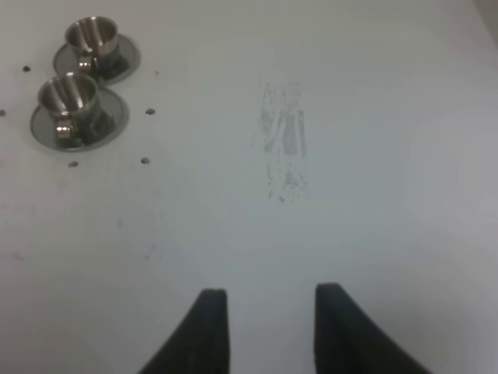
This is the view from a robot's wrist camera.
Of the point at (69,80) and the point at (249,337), the point at (69,80) is higher.
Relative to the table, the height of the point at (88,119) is 2.2 centimetres.
